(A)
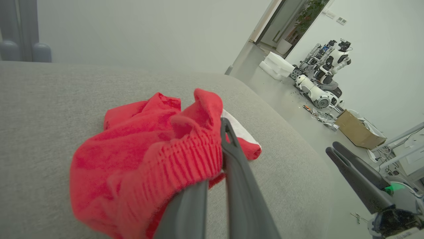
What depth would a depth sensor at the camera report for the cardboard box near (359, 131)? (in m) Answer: 2.00 m
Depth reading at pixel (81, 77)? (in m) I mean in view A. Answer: 0.25 m
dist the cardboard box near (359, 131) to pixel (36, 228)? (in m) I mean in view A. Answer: 2.76 m
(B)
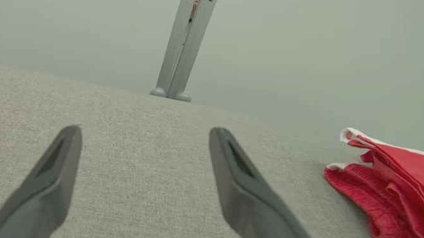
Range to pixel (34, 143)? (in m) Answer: 0.25 m
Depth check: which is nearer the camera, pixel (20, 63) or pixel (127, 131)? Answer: Pixel (127, 131)
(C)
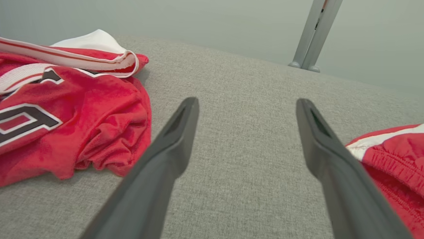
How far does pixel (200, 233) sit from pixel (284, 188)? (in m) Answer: 0.08 m
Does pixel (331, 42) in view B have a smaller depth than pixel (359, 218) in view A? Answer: Yes
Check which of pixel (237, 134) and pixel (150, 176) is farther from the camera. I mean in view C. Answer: Pixel (237, 134)
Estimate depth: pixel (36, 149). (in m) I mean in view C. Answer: 0.18 m
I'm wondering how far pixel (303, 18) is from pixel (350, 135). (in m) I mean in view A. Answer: 3.15 m
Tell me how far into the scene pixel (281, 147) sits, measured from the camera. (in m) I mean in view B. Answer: 0.42 m
